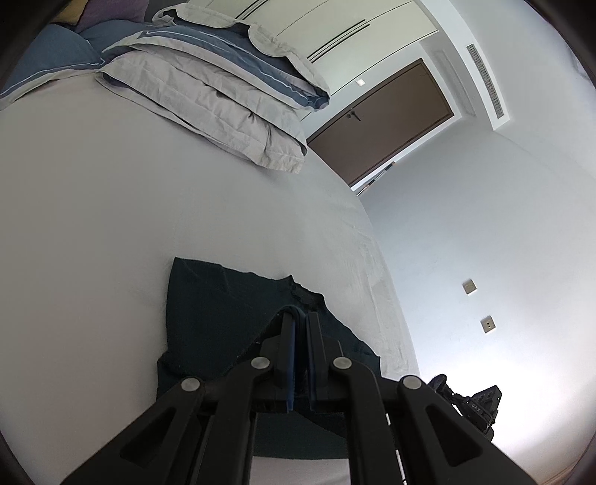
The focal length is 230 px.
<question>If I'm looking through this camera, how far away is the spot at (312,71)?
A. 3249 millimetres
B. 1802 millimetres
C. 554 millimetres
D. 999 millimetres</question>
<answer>C</answer>
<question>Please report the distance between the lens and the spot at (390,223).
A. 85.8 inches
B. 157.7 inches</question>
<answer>A</answer>
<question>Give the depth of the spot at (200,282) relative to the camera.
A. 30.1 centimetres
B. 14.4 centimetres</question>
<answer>A</answer>
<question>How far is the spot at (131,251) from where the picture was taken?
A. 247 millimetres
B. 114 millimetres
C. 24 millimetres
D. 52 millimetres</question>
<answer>A</answer>
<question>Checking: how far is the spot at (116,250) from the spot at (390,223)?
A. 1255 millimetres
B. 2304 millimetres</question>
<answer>B</answer>
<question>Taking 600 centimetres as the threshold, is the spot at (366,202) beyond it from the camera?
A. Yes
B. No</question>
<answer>B</answer>
